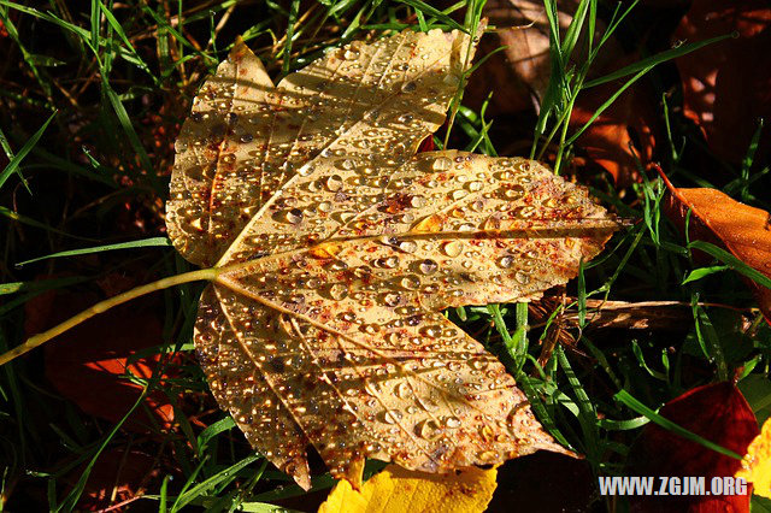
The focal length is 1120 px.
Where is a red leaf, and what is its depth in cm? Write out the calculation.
Location: (103, 358)
Edge pixels: (42, 295), (169, 426)
Size in the image = sqrt((169 - 42)^2 + (426 - 295)^2) = 182 px
True size ≈ 4.4 cm
Depth = focal length * true size / size in the image = 1120 * 4.4 / 182 = 27.1 cm
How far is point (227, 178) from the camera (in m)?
0.243
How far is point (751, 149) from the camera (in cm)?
27.6
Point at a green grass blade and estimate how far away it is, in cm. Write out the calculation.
Location: (104, 248)
Edge pixels: (16, 264), (169, 240)
Size in the image = sqrt((169 - 16)^2 + (264 - 240)^2) = 155 px
True size ≈ 3.6 cm
Depth = focal length * true size / size in the image = 1120 * 3.6 / 155 = 26.0 cm
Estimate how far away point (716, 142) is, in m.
0.285
